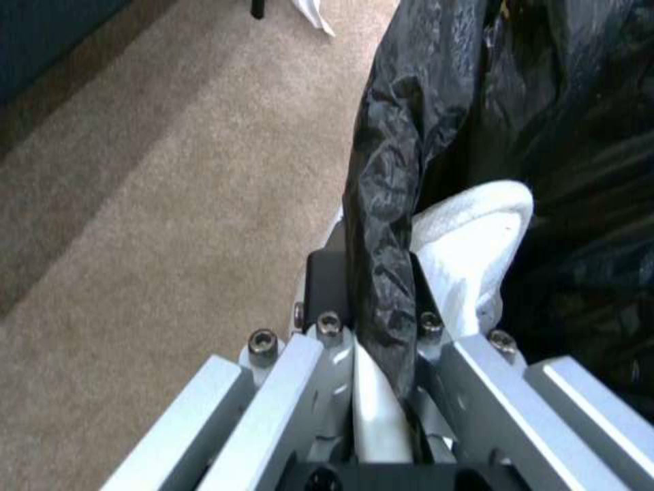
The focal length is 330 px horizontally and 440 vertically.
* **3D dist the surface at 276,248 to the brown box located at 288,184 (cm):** No brown box visible
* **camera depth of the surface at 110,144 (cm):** 46.2
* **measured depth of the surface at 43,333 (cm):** 36.5
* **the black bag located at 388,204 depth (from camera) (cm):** 10.6
